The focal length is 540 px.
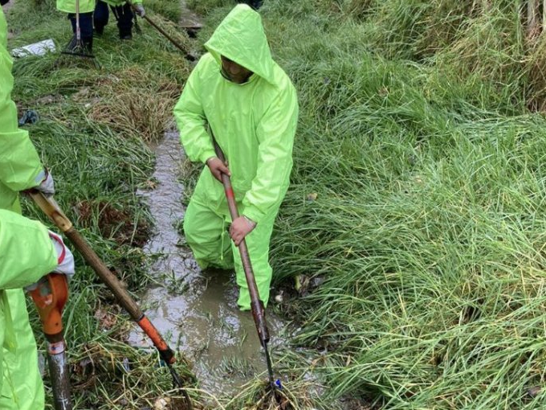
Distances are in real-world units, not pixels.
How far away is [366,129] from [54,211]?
2828 millimetres

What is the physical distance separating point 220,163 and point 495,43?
9.93 feet

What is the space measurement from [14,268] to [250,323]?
1986 mm

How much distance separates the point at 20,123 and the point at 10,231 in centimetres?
336

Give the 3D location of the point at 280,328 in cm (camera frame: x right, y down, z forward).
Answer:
(4, 73, 315)

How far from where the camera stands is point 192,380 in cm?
272

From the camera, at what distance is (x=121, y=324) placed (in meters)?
2.95

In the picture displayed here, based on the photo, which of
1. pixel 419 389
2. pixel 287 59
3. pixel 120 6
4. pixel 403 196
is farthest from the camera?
pixel 120 6

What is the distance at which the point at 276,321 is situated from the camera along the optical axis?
321cm

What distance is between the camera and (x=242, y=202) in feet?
10.3

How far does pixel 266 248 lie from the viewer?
10.1 ft

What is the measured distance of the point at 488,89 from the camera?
4.42 metres

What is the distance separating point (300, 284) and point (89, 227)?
1459 mm

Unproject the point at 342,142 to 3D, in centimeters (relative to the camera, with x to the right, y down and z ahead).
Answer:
(54, -49, 418)

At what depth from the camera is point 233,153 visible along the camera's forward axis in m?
3.01

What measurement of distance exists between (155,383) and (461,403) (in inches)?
55.3

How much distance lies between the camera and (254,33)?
2560 mm

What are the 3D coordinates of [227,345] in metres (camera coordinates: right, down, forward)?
(-0.26, 0.79, 3.03)

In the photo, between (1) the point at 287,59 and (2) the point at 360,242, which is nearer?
(2) the point at 360,242

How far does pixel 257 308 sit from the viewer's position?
8.34 ft

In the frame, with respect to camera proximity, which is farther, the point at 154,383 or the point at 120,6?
the point at 120,6

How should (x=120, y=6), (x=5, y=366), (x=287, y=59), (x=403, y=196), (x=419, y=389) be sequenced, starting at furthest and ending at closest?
(x=120, y=6), (x=287, y=59), (x=403, y=196), (x=419, y=389), (x=5, y=366)

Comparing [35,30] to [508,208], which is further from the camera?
[35,30]
